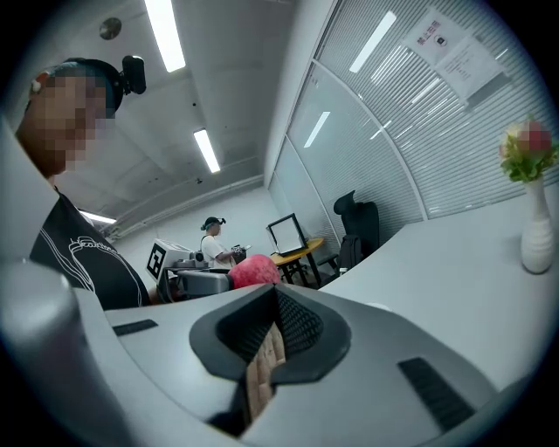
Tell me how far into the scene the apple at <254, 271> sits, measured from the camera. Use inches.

6.5 inches or so.

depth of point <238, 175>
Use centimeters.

Close to 418.5 centimeters.

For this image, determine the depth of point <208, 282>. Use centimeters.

Approximately 15.4 centimeters.

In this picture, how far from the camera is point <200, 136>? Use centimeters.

It's about 173.6 centimeters away.

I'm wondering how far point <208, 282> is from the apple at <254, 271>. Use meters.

Approximately 0.064 meters.

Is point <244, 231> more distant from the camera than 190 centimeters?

Yes

